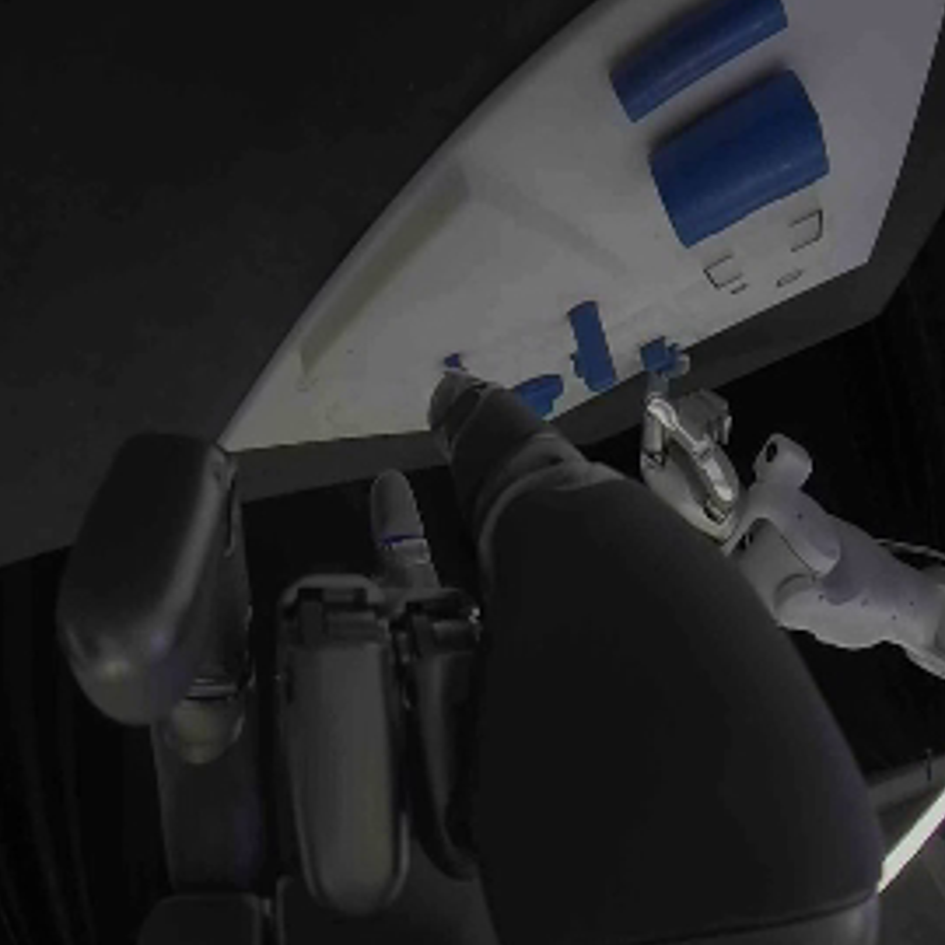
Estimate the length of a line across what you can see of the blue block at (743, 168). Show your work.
True span ≈ 3.1 cm
Opposite edges: (714, 114), (762, 204)
Span in pixels = √((762 − 714)² + (204 − 114)²) = 102 px
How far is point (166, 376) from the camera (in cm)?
18.1
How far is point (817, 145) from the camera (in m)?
0.12
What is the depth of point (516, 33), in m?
0.10
